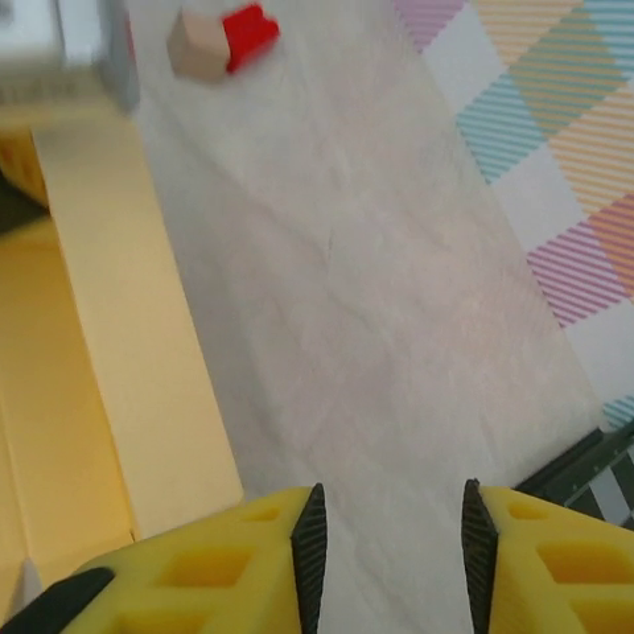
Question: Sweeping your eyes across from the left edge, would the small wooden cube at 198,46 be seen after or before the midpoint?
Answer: before

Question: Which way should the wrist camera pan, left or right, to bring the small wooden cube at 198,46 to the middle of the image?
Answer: left

